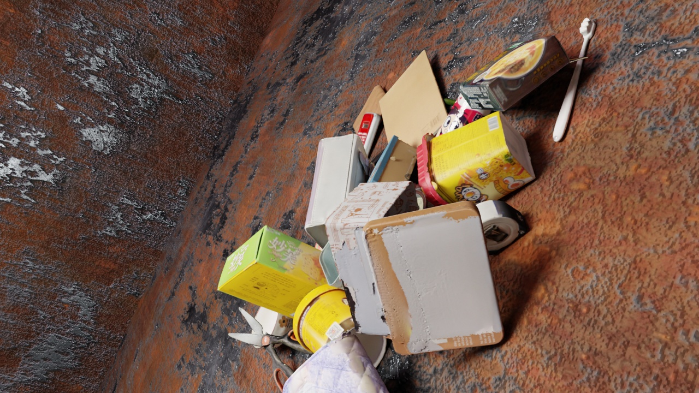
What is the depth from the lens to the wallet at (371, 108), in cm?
112.3
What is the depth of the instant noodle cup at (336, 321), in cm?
77.1
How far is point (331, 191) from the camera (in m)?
0.870
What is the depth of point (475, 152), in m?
0.618
